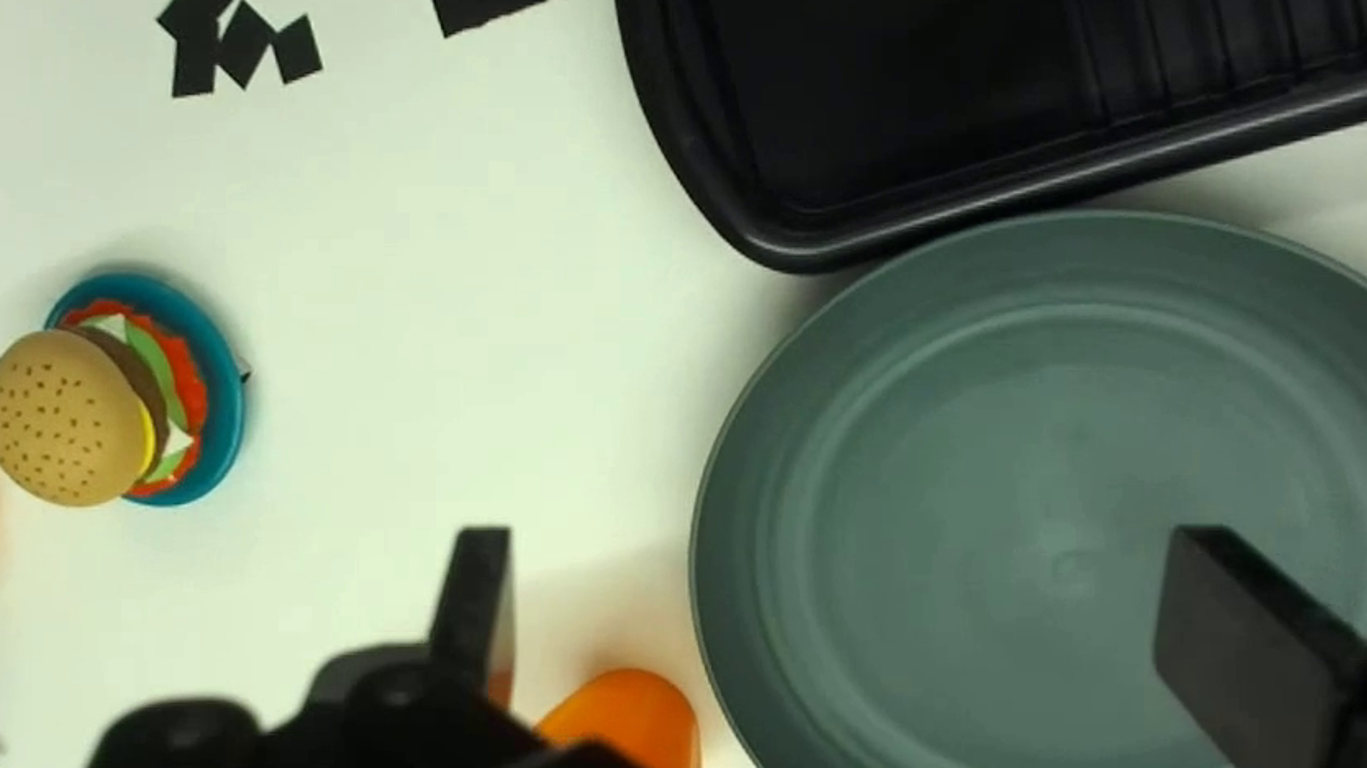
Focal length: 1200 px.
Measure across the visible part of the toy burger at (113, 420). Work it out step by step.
Real span ≈ 9.2 cm
Edge pixels: (113, 274), (113, 500)
Apparent span = 500 − 274 = 226 px
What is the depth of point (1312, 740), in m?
0.127
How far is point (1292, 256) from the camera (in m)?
0.336
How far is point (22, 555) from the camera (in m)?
0.541
